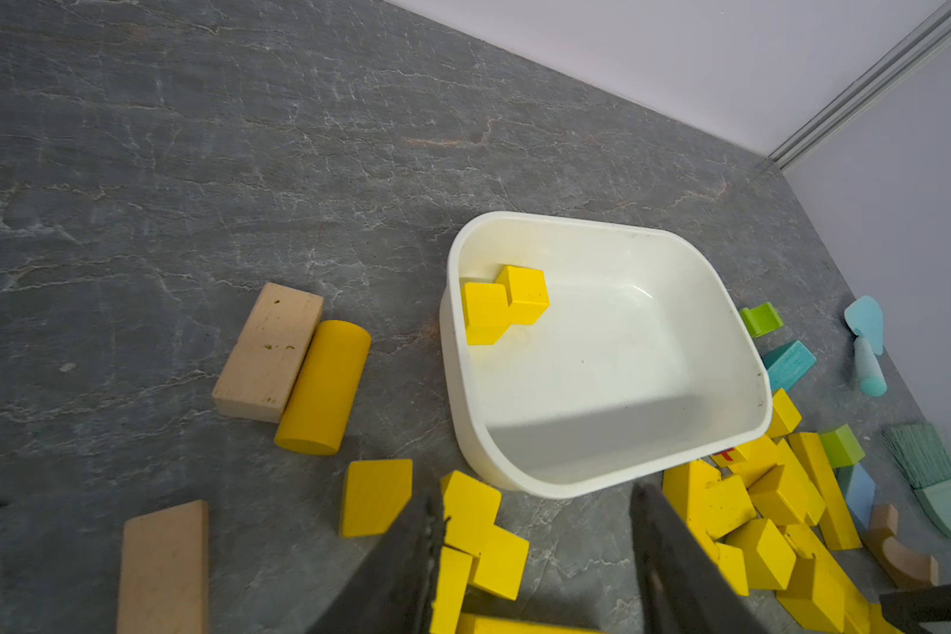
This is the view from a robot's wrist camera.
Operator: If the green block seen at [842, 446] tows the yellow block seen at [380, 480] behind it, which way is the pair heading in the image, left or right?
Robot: right
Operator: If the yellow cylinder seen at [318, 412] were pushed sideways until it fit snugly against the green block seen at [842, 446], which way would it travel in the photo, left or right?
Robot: right
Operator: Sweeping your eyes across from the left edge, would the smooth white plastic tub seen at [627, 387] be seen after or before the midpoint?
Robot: after
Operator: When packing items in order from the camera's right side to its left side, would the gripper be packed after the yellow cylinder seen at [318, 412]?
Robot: no
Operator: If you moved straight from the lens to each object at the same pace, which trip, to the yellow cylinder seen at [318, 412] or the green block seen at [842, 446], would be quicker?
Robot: the yellow cylinder
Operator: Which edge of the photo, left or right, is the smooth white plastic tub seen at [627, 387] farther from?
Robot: left
